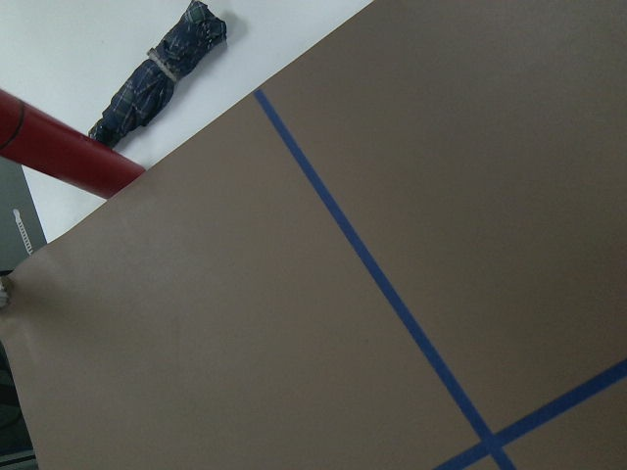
which farther point (x=196, y=301) vs point (x=294, y=425)	point (x=196, y=301)
point (x=393, y=210) to point (x=351, y=144) straight line	8.1 cm
viewer distance to point (x=334, y=40)	47.9 cm
